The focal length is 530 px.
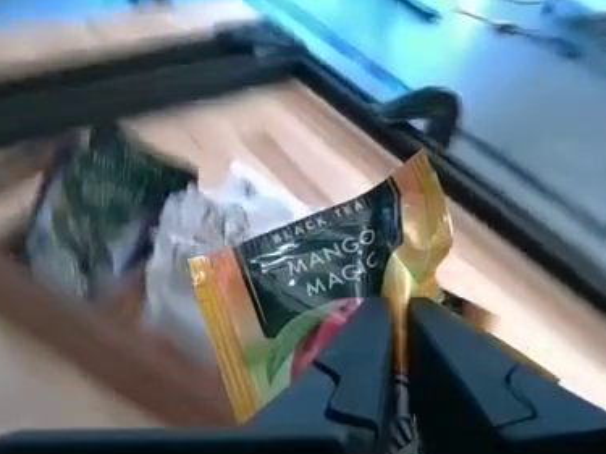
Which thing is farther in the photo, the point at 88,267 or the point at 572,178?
the point at 572,178

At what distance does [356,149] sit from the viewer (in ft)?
1.343

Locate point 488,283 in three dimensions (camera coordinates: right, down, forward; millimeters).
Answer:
(117, 36, 319)

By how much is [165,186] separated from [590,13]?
3.467m

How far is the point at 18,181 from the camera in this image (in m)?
0.268

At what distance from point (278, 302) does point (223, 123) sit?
31.9 cm

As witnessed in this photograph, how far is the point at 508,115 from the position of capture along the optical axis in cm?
227.2

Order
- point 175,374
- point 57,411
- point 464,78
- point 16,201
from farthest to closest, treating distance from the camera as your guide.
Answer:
point 464,78 → point 16,201 → point 57,411 → point 175,374

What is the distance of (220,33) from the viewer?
0.479 m

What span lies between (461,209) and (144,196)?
223mm

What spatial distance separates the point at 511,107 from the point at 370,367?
8.277 feet

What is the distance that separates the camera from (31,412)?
0.782 ft

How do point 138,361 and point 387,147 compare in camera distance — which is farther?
point 387,147

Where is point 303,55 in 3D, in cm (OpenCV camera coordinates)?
(0.2, -15.3, 47.2)

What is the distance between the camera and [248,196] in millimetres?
236

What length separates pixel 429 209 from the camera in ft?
0.375

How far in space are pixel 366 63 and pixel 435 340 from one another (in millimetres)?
2510

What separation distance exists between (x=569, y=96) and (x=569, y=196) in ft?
2.781

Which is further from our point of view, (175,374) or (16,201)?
(16,201)

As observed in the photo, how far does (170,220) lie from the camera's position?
0.767 ft

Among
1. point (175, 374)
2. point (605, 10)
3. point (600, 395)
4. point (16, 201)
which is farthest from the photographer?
point (605, 10)

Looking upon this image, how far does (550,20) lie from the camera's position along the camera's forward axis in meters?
3.043

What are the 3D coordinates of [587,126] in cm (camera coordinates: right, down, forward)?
(130.7, -46.0, 228.1)
